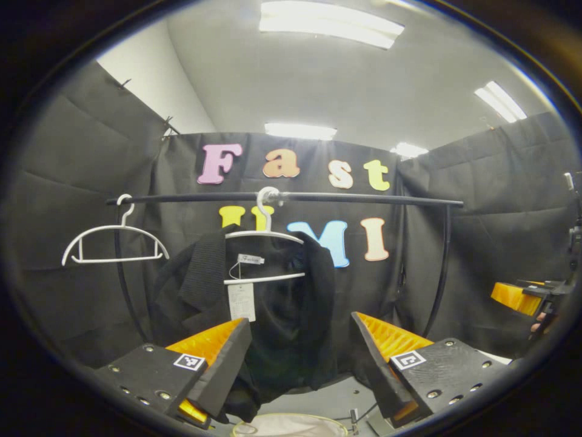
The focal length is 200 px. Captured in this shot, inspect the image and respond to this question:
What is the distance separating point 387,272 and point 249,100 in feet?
10.278

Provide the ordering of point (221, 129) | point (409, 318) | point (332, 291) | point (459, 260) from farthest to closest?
1. point (221, 129)
2. point (409, 318)
3. point (459, 260)
4. point (332, 291)

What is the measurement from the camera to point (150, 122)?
1.035 meters

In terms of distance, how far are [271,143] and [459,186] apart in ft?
4.489

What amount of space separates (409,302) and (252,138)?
174.7 cm

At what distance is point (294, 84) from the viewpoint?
2.092 metres

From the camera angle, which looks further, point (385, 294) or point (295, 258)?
point (385, 294)

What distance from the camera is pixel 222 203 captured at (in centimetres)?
119.3

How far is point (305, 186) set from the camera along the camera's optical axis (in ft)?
4.260

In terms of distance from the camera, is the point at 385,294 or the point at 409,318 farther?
the point at 385,294

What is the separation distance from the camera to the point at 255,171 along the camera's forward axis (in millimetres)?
1307

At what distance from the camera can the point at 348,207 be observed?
48.87 inches

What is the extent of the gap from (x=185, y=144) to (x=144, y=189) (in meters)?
0.534

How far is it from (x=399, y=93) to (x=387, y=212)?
2192 mm

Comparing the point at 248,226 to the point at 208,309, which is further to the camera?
the point at 248,226

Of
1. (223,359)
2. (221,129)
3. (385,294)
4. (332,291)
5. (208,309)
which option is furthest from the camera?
(221,129)

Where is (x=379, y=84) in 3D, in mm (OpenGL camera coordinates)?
(1159, 2045, -1792)

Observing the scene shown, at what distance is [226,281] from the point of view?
12.12 inches

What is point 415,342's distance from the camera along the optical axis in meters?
0.078

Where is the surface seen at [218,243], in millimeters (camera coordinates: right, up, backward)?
(-109, -43, -276)

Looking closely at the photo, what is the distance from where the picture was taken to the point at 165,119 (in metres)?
1.269

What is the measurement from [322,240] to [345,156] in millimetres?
757

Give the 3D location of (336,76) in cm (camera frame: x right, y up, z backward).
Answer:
(56.7, 211.6, -184.2)
